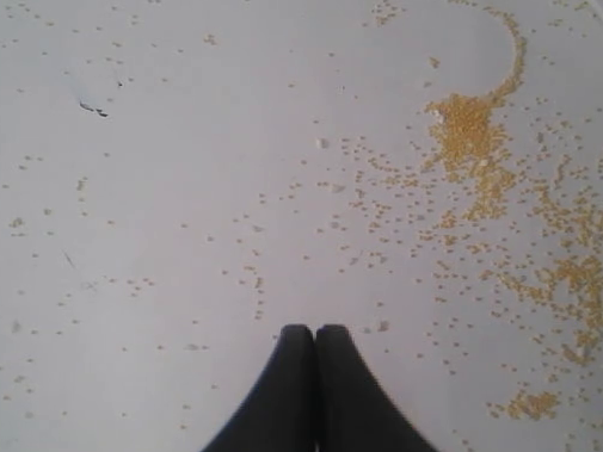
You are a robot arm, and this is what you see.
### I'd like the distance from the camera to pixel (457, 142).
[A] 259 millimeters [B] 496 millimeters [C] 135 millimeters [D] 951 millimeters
A

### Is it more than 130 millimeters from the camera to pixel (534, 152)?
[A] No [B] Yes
B

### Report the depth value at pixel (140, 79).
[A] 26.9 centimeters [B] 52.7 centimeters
A

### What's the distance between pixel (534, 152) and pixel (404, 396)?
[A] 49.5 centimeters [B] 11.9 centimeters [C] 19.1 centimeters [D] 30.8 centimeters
B

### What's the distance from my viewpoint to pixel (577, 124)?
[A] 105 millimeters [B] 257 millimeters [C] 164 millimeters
B

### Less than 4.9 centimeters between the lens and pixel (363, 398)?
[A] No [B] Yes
A

